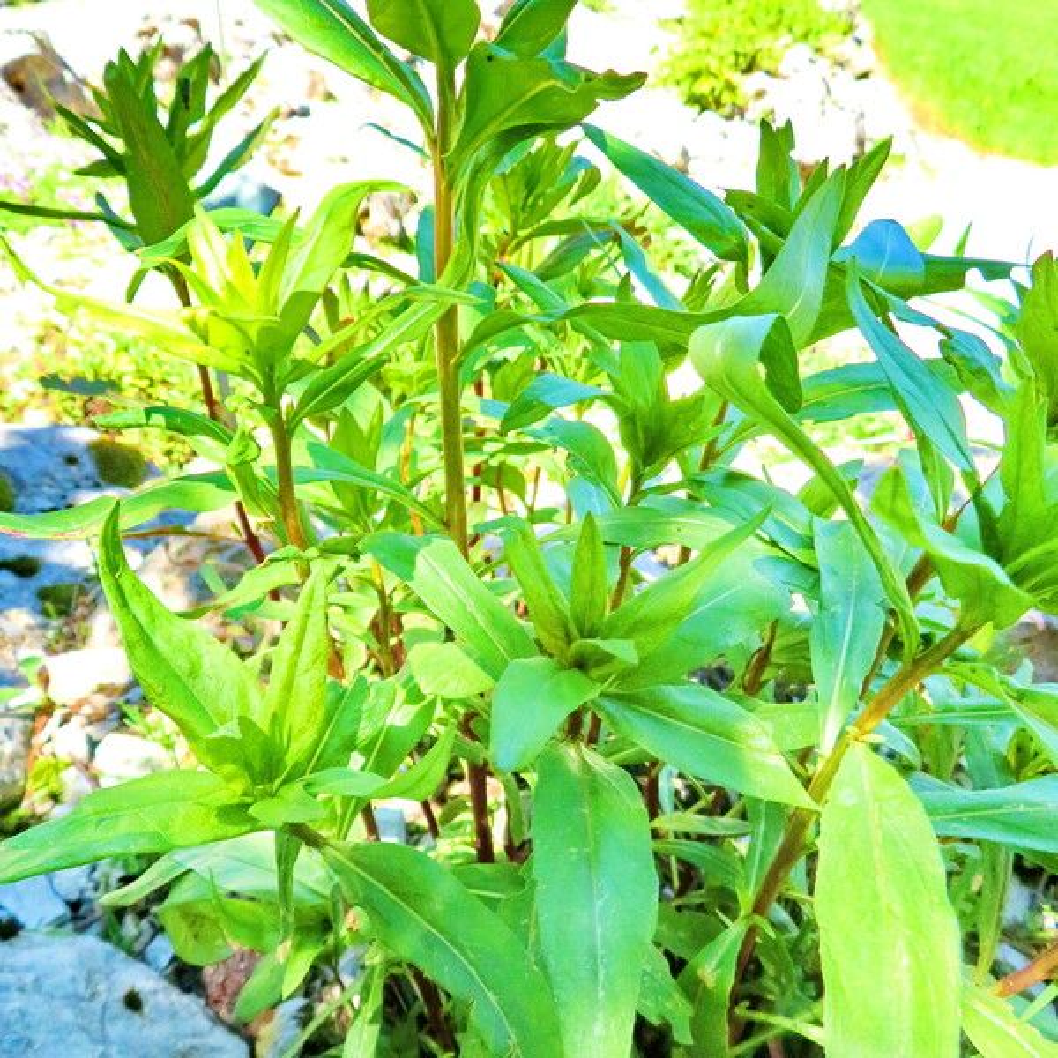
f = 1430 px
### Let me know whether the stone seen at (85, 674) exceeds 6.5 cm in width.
no

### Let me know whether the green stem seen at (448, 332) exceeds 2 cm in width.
no

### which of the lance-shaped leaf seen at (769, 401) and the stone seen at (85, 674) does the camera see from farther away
stone

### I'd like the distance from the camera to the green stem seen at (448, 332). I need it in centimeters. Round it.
51

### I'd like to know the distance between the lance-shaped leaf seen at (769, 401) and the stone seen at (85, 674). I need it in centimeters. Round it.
64

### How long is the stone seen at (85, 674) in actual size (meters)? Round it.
0.05

